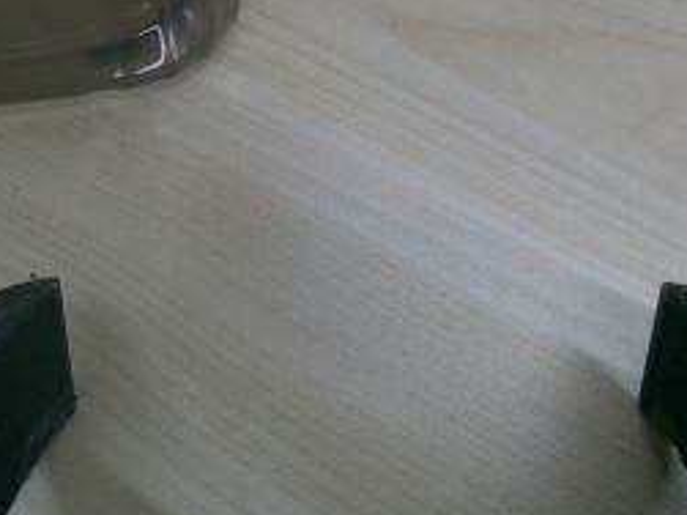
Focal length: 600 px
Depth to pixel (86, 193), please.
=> 11.3 cm
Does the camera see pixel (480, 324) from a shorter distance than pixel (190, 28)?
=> yes
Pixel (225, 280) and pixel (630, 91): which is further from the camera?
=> pixel (630, 91)
